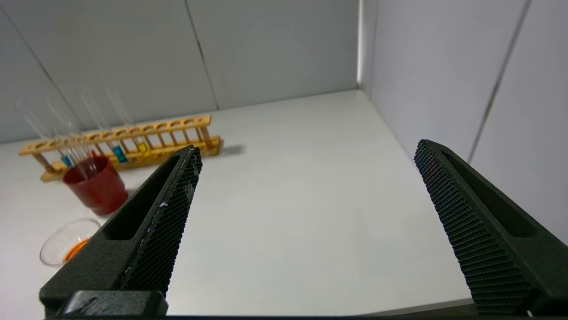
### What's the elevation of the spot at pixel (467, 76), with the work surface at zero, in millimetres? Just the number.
206

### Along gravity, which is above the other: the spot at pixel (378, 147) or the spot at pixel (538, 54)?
spot at pixel (538, 54)

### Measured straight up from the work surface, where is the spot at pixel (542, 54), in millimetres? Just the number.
260

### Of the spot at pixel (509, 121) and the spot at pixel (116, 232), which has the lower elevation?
spot at pixel (509, 121)

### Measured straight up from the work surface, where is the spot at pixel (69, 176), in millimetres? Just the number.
79

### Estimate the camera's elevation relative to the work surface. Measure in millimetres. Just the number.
370

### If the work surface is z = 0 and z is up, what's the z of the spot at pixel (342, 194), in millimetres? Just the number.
0

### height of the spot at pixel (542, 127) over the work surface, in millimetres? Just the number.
202

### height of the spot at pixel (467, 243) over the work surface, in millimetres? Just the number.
288

